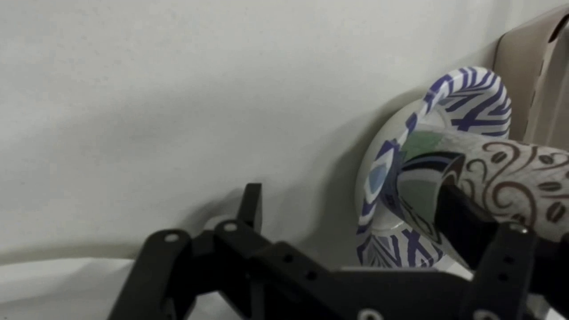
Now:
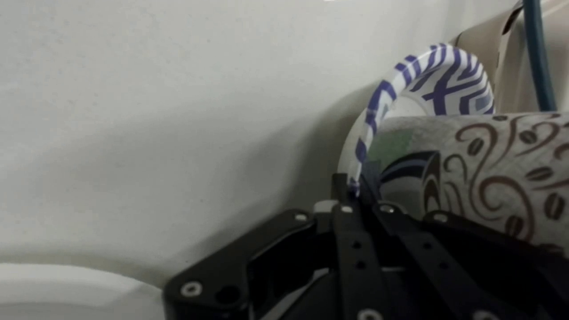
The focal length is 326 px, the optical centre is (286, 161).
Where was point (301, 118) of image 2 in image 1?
[340, 124]
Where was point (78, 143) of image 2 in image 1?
[144, 152]
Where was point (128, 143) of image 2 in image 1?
[186, 151]
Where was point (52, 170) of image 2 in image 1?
[122, 176]
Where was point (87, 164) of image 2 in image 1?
[151, 170]
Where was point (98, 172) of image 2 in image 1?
[160, 177]
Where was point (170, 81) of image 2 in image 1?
[225, 94]
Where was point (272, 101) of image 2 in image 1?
[315, 108]
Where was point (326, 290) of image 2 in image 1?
on the gripper
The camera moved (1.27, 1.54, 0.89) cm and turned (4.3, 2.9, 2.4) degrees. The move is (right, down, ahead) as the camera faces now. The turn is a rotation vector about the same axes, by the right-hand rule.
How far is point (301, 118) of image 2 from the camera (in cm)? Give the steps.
Same point in image 1: (340, 124)
Lens distortion: small
Without the rotation = (340, 124) rotated by (-4.3, -2.9, -2.4) degrees = (322, 147)
Disparity in y = 147 − 118 = 29 px
Pixels from centre = 147 − 161 = -14 px
Depth = (focal length × move down − pixels from centre × move ahead) / disparity = (326 × 1.54 − (-14) × 0.89) / 29 = (502.04 − (-12.46)) / 29 = 514.5 / 29 = 17.7 cm
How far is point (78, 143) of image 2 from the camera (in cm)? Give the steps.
Same point in image 1: (144, 152)
Lens distortion: small
Without the rotation = (144, 152) rotated by (-4.3, -2.9, -2.4) degrees = (124, 183)
Disparity in x = 124 − 78 = 46 px
Pixels from centre = 124 − 286 = -162 px
Depth = (focal length × move right − pixels from centre × move ahead) / disparity = (326 × 1.27 − (-162) × 0.89) / 46 = (414.02 − (-144.18)) / 46 = 558.2 / 46 = 12.1 cm
